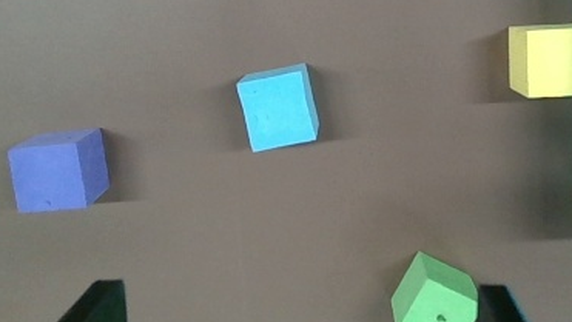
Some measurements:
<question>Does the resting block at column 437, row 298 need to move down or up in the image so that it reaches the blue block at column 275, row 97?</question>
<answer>Up.</answer>
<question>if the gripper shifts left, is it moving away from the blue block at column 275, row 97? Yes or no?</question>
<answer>No.</answer>
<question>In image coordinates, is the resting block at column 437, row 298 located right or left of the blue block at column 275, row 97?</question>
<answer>Right.</answer>
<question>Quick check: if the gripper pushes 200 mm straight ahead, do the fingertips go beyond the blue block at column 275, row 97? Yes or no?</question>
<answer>No.</answer>
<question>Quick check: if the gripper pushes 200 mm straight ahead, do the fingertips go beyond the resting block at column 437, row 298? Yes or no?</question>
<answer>No.</answer>
